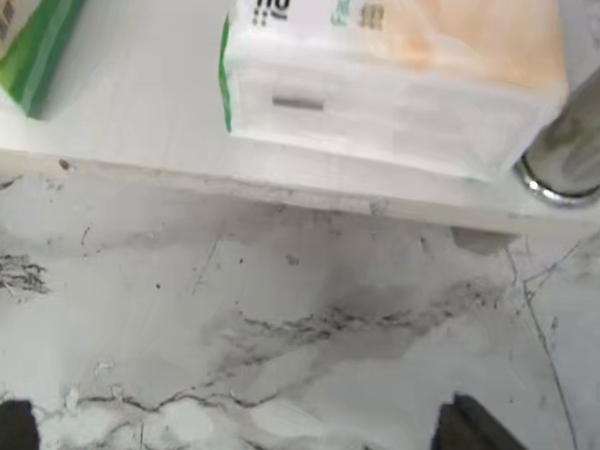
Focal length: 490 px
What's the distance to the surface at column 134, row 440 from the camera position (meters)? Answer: 0.199 meters.
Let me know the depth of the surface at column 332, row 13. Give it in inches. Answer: 4.9 inches.
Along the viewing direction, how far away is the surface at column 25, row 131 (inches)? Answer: 6.5 inches.
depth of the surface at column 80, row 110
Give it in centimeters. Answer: 16.8 centimeters.
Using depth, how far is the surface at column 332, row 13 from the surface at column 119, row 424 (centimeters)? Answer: 17.0 centimeters.
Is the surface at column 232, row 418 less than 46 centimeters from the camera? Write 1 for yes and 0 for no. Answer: 1
